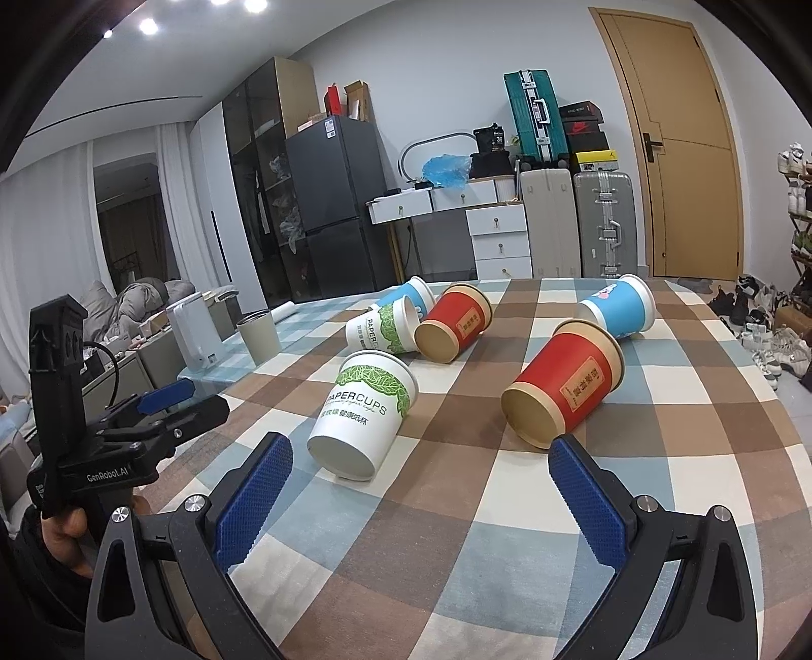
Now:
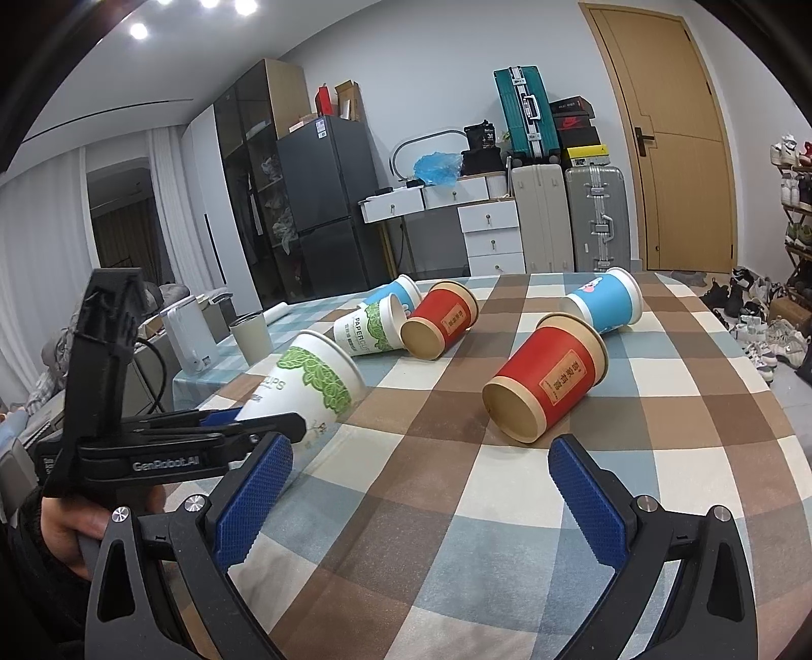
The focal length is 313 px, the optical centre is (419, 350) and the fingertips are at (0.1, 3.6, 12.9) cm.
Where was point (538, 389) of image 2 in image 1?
[558, 396]
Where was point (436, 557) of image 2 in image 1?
[456, 563]
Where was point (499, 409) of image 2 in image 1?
[518, 415]
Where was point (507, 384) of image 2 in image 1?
[528, 390]
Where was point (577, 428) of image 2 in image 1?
[593, 435]
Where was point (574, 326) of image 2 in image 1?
[593, 333]
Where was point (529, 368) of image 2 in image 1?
[549, 374]
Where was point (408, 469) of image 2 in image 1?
[425, 474]
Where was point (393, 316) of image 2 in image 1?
[407, 318]
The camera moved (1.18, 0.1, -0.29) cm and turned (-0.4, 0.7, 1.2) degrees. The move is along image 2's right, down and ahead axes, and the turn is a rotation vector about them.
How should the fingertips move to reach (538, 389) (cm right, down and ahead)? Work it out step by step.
Match in image 1: (558, 396)
Lens distortion: too large to triangulate
Estimated depth ≈ 18.7 cm
Right of the camera ≈ 7.5 cm
Down from the camera ≈ 2.5 cm
From the fingertips = (right, down, depth) − fingertips = (7.5, 2.5, 18.7) − (0.1, 3.6, 12.9) = (7.4, -1.1, 5.8) cm
Between the fingers? no
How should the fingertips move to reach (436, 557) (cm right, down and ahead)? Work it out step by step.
Match in image 1: (456, 563)
Lens distortion: too large to triangulate
Estimated depth ≈ 14.6 cm
Right of the camera ≈ 0.9 cm
Down from the camera ≈ 11.5 cm
From the fingertips = (right, down, depth) − fingertips = (0.9, 11.5, 14.6) − (0.1, 3.6, 12.9) = (0.8, 7.9, 1.7) cm
Between the fingers? no
